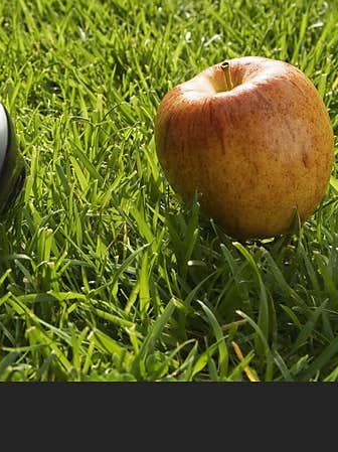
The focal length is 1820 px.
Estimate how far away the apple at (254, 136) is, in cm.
68.8
